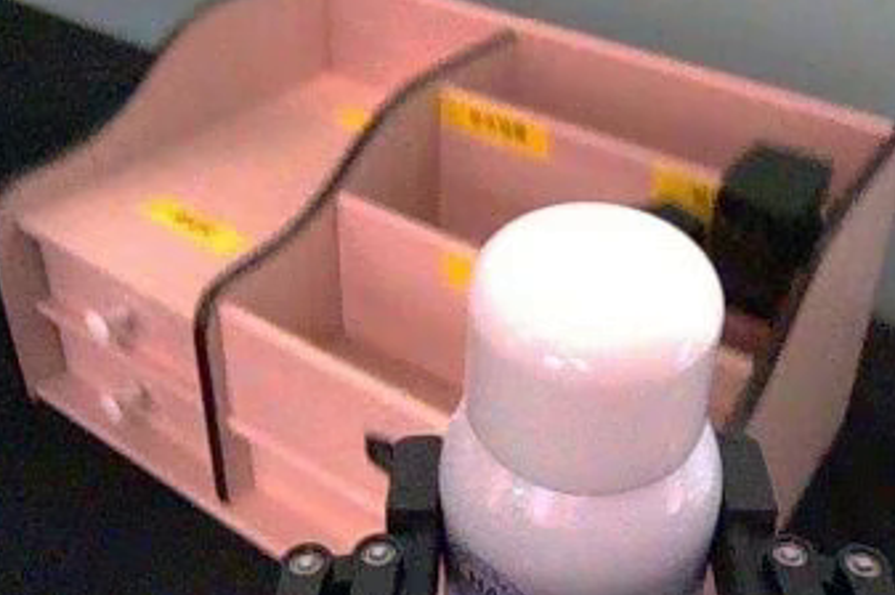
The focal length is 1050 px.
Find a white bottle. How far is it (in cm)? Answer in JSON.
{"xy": [577, 463], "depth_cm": 13.2}
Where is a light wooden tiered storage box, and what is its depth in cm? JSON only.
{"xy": [235, 272], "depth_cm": 34.2}
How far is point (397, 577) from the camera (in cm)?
13.5
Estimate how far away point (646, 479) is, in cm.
13.6
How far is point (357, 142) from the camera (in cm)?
37.7
